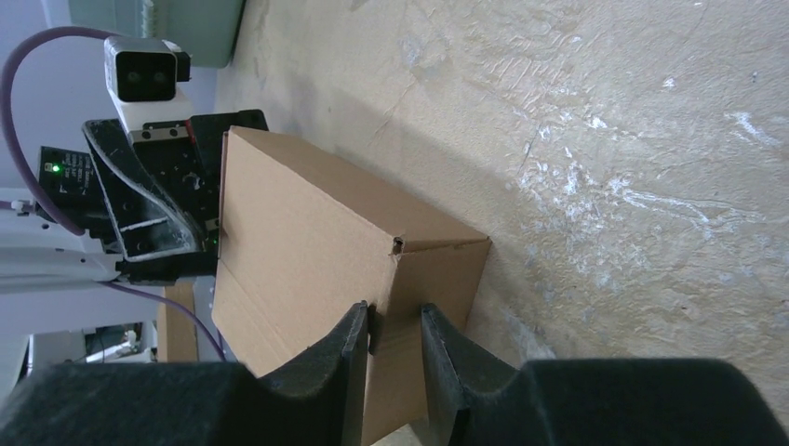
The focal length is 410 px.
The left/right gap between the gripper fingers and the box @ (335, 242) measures 1 inch to the left.
